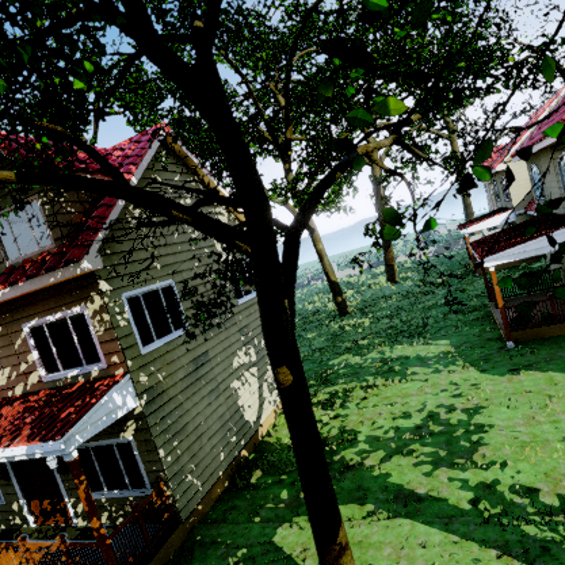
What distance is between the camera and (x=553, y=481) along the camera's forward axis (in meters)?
7.75

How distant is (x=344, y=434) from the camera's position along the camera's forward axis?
38.0 ft

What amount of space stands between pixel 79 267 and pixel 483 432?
31.2ft

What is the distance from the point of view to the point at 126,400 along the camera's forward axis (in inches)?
340

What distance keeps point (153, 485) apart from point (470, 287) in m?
21.7

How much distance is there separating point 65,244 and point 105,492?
5.77 meters

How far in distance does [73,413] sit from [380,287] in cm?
2824

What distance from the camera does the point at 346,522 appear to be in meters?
8.16

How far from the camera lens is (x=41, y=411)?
28.1ft

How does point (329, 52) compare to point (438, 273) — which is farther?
point (438, 273)

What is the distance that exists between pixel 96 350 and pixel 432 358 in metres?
11.7

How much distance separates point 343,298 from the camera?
93.0 ft

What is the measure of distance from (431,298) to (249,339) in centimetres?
1546

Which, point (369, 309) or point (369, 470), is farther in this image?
point (369, 309)

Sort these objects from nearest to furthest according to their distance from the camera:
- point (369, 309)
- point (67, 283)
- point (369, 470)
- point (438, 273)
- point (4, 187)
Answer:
point (4, 187) < point (67, 283) < point (369, 470) < point (369, 309) < point (438, 273)

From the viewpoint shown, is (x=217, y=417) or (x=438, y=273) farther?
(x=438, y=273)

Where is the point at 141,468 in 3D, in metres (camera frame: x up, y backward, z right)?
(-4.09, -9.23, -3.09)

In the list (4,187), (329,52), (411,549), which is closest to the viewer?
(329,52)

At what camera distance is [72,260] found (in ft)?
29.0

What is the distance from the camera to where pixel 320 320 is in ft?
96.6

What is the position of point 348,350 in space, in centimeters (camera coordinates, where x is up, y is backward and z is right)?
(-323, -2020, 309)

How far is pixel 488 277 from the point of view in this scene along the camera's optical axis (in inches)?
1070

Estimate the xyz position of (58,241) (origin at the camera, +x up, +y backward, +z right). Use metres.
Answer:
(0.81, -8.88, -4.60)
